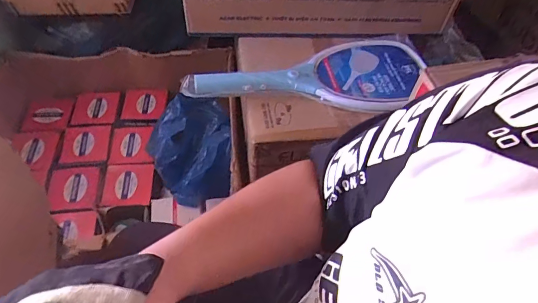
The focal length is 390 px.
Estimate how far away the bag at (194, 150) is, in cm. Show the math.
Opposite edges: (188, 96), (188, 206)
True size ~ 27.3 cm
Size in the image = 206 - 96 = 110 px
Depth = focal length * true size / size in the image = 390 * 27.3 / 110 = 96.8 cm
